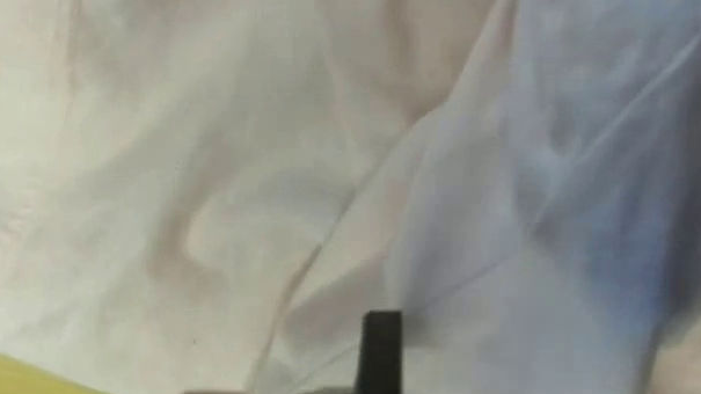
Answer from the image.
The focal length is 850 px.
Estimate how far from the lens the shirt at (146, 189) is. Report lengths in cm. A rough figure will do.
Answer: 21
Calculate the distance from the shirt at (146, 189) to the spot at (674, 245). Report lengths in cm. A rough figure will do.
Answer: 12
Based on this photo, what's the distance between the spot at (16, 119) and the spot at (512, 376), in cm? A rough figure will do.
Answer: 12
